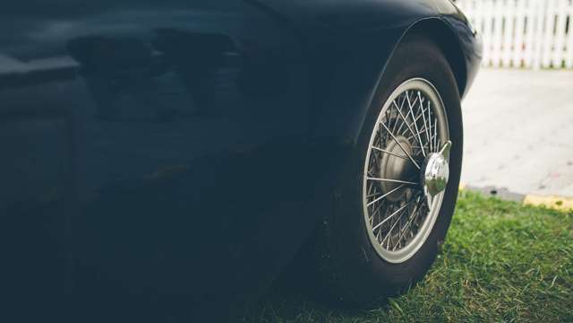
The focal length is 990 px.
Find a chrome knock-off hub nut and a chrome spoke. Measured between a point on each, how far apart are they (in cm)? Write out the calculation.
Chrome knock-off hub nut: pixel (436, 170), depth ~ 227.9 cm
Chrome spoke: pixel (414, 122), depth ~ 230.4 cm
Gap across the image ~ 12.1 cm
Depth gap = 230.4 - 227.9 = 2.5 cm
Distance = sqrt(gap across the image**2 + depth gap**2) = sqrt(12.1**2 + 2.5**2) = 12.4 cm
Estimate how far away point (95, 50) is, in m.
1.56
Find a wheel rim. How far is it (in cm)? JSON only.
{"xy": [406, 170], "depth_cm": 228.0}
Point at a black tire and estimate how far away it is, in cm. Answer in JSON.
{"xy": [346, 212], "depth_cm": 200.3}
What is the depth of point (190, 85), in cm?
165.0
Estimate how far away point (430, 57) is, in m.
2.22
